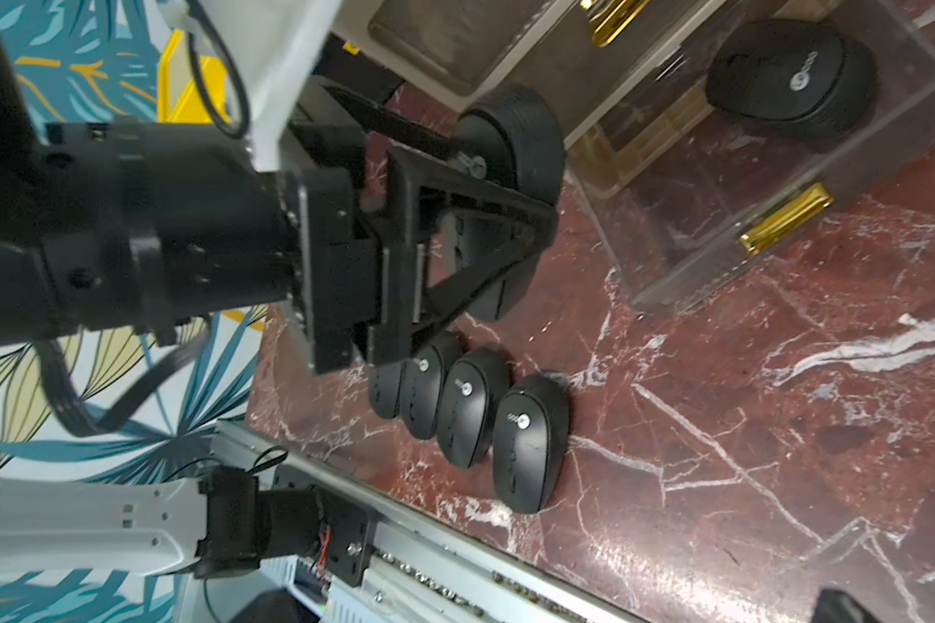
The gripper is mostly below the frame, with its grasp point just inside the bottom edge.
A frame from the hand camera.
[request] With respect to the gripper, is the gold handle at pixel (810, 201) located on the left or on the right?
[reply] right
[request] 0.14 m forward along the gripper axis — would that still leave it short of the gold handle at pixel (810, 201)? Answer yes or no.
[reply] yes
